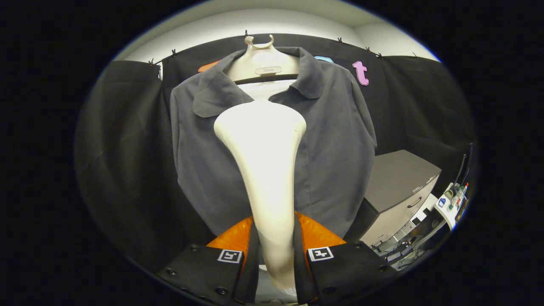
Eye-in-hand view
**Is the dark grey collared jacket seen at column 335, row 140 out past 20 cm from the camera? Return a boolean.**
True

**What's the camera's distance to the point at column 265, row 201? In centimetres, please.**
10.6

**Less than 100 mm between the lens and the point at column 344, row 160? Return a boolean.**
False

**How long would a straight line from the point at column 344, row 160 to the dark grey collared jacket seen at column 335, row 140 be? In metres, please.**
0.062

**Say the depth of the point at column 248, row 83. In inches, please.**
9.0

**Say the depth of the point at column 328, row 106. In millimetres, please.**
260

